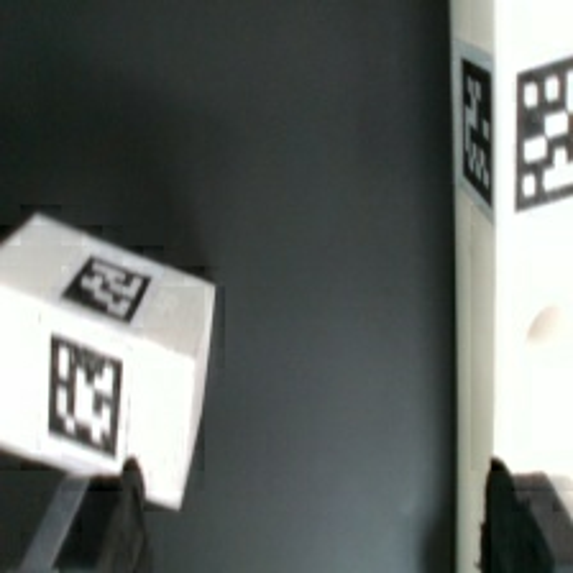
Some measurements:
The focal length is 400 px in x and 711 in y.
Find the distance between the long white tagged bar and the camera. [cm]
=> 10.4
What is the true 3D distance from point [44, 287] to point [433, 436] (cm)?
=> 13.2
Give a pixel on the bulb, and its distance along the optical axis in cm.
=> can't see any bulb
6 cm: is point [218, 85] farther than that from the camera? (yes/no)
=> yes
